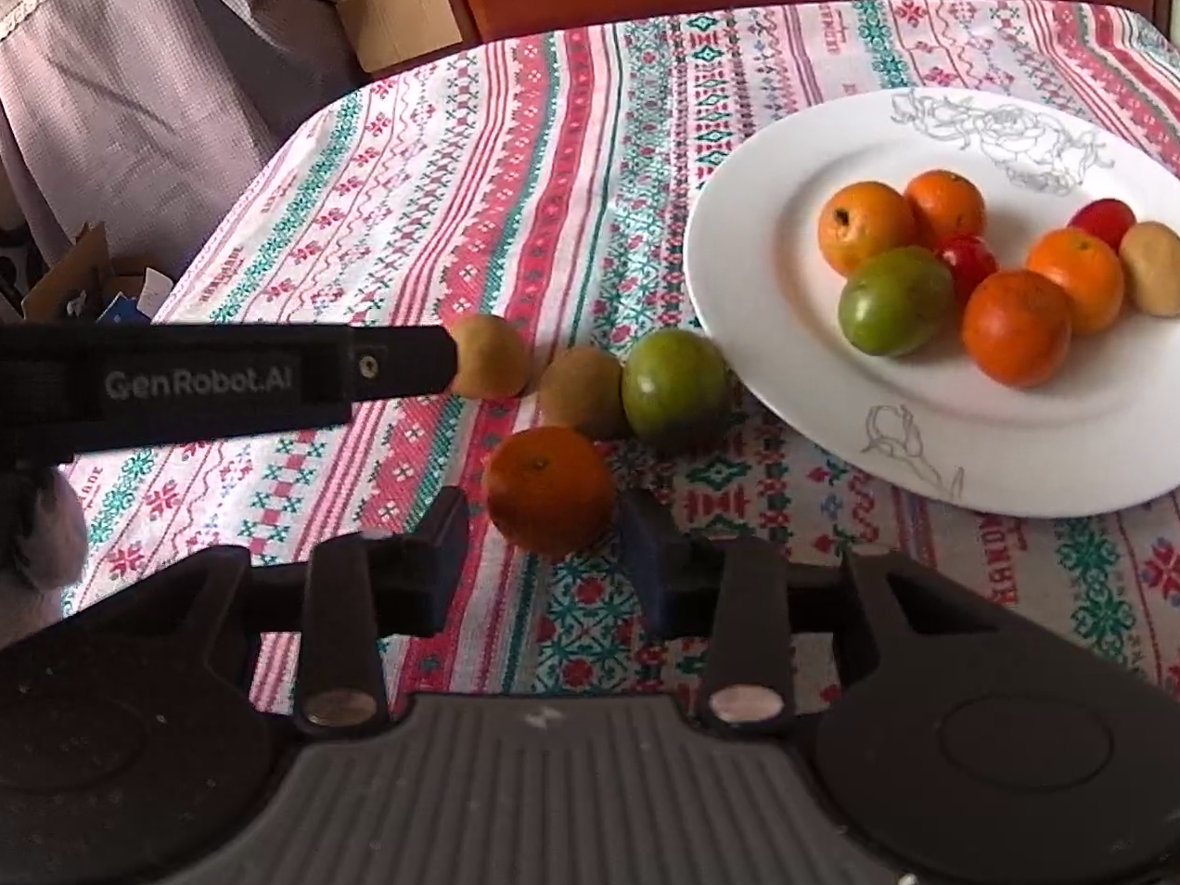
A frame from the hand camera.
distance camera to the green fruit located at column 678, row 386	17.2 cm
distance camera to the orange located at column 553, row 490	13.7 cm
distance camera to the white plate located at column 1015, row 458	13.8 cm
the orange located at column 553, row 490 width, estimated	2.7 cm
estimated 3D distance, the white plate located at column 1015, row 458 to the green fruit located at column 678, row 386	8.9 cm
